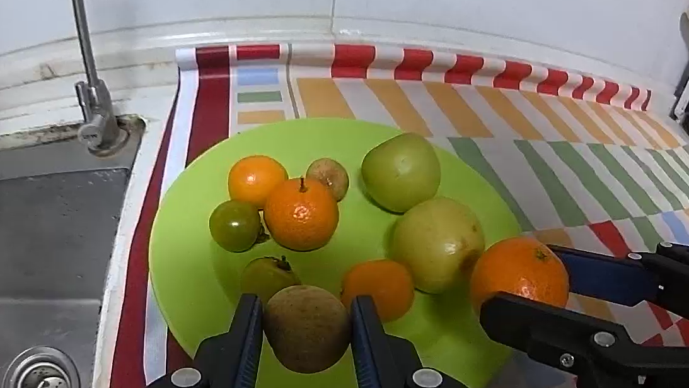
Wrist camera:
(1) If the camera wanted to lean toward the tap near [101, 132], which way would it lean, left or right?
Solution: Left
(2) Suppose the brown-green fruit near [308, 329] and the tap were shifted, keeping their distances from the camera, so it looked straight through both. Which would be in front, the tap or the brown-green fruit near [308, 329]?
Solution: The brown-green fruit
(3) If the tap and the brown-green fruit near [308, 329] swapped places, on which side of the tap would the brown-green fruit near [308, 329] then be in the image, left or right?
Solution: Left
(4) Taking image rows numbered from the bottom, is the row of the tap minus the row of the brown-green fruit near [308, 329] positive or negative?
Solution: Positive
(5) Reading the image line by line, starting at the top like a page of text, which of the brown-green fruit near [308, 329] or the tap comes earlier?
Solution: The tap
